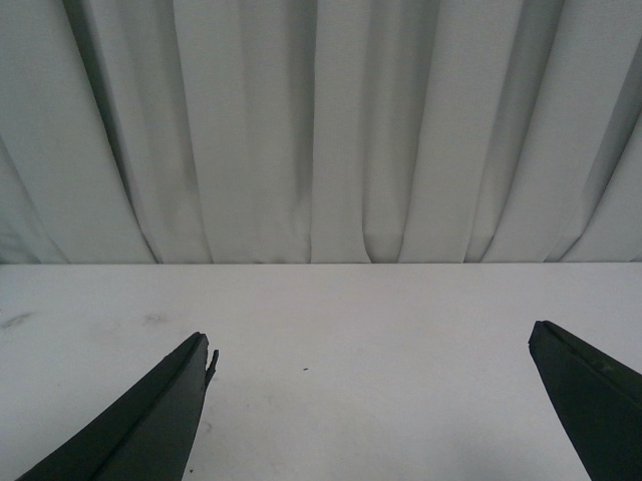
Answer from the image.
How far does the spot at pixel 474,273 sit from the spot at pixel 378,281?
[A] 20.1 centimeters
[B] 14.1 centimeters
[B]

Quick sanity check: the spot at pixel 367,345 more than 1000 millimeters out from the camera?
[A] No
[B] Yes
[A]

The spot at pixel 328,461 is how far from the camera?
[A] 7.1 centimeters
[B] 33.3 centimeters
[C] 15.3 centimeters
[B]

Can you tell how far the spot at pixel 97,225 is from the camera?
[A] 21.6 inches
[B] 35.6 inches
[A]

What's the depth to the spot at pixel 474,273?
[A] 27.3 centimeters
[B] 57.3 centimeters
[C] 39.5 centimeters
[B]

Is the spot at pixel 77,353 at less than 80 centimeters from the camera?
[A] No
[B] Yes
[B]

